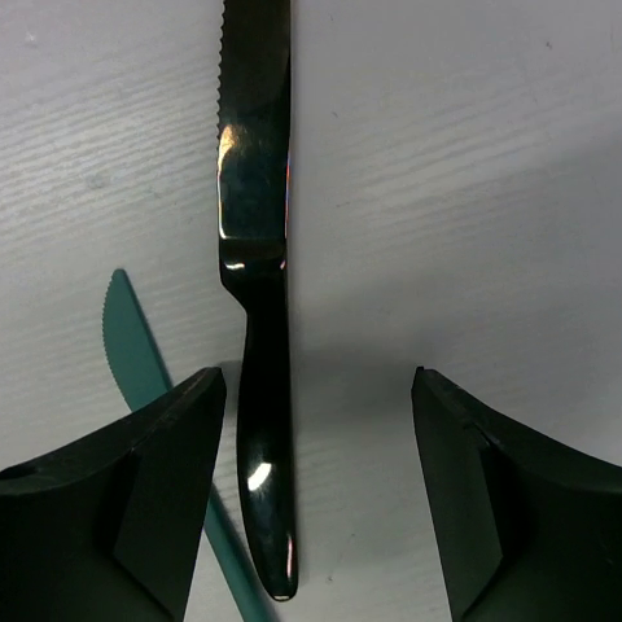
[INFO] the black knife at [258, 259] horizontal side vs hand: Left.
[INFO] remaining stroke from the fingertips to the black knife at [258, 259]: 2.1 centimeters.
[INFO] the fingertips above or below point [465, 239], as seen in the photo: Below.
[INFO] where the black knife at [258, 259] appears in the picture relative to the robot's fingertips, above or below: Above.
